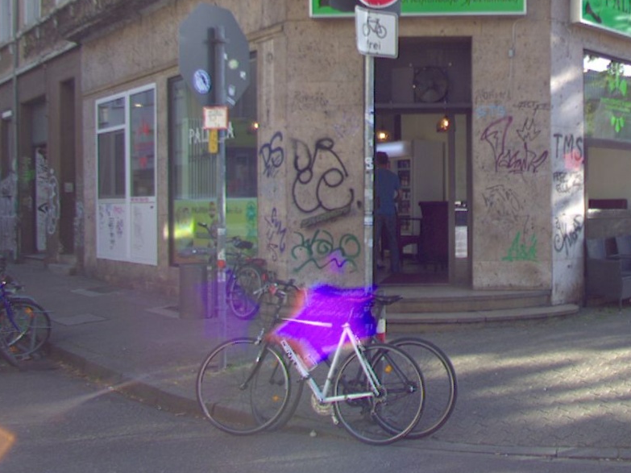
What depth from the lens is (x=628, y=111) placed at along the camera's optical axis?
1016cm

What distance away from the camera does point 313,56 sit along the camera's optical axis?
30.9 ft

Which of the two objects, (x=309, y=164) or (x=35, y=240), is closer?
(x=309, y=164)

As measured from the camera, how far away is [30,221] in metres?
20.4

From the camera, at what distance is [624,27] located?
31.7ft

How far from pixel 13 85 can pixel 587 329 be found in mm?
16156

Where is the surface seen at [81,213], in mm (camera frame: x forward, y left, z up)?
(16462, 4403, 435)

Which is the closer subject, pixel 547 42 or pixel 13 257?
pixel 547 42

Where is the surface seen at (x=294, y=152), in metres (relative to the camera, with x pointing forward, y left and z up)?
(9.50, 0.22, 0.95)

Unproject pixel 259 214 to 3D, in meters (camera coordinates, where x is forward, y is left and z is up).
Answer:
(10.10, 0.65, 0.26)

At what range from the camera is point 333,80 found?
9371 mm

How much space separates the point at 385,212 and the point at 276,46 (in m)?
2.72

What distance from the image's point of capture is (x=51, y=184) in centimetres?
1822

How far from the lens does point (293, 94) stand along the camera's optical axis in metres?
9.44

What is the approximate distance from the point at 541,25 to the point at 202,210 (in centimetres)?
541

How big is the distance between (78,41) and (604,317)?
36.3ft

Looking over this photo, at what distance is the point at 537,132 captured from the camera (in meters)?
8.99

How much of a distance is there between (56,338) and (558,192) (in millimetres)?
6074

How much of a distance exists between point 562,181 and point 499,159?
79 centimetres

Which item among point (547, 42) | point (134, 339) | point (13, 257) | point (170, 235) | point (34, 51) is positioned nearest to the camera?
point (547, 42)

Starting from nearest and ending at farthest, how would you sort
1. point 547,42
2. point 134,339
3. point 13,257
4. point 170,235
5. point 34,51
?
point 547,42
point 134,339
point 170,235
point 34,51
point 13,257

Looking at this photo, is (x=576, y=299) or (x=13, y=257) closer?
(x=576, y=299)

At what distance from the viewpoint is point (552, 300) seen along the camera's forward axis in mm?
9054
